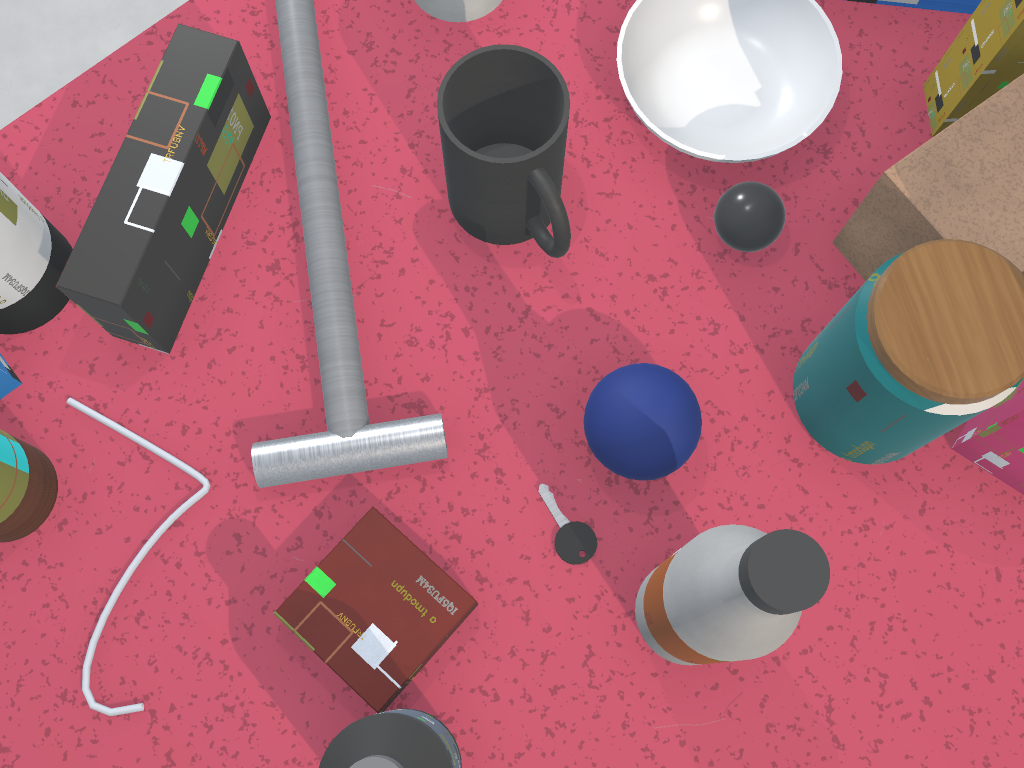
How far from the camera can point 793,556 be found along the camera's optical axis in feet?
1.29

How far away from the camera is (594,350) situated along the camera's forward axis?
0.66 meters

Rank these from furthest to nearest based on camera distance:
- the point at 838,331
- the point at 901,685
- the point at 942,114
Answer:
the point at 942,114, the point at 901,685, the point at 838,331

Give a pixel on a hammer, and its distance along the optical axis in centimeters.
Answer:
(331, 296), 63.7 centimeters

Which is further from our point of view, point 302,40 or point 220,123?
point 302,40

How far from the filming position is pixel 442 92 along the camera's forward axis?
579mm

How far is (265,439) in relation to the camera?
640mm

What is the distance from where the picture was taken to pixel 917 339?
50.4 centimetres

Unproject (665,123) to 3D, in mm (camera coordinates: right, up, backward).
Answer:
(98, 167, -686)

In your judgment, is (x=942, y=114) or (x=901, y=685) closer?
(x=901, y=685)

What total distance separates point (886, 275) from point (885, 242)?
0.386 feet

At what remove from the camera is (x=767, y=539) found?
15.51 inches

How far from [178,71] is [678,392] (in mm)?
335

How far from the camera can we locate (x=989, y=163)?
0.58 m

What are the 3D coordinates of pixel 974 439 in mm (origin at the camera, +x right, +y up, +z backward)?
(263, -32, -610)

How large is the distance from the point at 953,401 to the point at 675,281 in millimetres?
208

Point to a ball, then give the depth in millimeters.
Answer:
(749,216), 636 millimeters

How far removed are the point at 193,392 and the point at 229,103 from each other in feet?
0.57

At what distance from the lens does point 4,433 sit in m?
0.59
